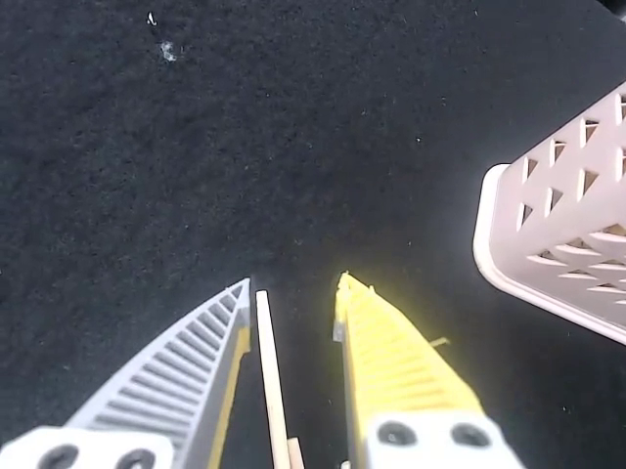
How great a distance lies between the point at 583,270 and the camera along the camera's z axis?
0.593ft

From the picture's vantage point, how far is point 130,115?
0.201 meters

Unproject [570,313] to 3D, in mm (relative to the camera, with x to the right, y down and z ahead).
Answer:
(128, 41, 212)

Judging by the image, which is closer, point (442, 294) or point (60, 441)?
point (60, 441)

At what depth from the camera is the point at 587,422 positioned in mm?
200

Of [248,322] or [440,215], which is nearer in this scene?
[248,322]

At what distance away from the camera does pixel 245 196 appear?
199mm

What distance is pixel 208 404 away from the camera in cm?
9.0

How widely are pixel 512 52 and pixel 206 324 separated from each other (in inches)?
10.83

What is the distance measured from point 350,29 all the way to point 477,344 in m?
0.185

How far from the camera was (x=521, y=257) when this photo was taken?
19.6 cm

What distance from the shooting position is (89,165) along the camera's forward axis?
18.7cm

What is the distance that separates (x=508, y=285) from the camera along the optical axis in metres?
0.210

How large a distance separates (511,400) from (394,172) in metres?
0.117

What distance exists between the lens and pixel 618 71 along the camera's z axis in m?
0.312

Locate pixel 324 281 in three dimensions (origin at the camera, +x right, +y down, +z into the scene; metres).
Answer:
(0.010, 0.024, 0.193)

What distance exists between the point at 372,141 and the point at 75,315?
0.516ft

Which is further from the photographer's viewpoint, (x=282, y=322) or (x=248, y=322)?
(x=282, y=322)

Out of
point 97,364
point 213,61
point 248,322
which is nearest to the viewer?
point 248,322

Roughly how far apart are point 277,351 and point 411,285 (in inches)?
2.74

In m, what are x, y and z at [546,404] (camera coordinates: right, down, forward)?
(0.109, 0.079, 0.198)

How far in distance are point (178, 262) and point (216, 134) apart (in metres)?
0.065

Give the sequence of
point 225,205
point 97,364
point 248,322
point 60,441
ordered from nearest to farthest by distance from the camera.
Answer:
point 60,441, point 248,322, point 97,364, point 225,205
